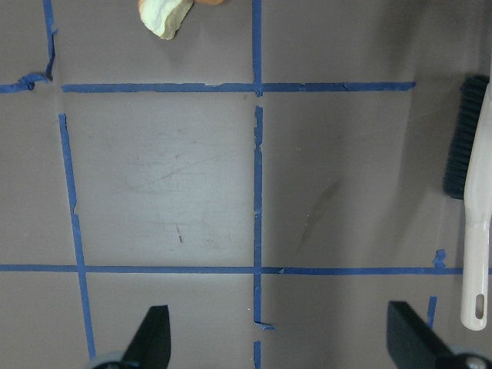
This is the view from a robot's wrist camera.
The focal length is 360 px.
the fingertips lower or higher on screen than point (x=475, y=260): Lower.
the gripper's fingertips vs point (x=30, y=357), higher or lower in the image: Higher.
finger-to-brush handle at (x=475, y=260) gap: 33cm.
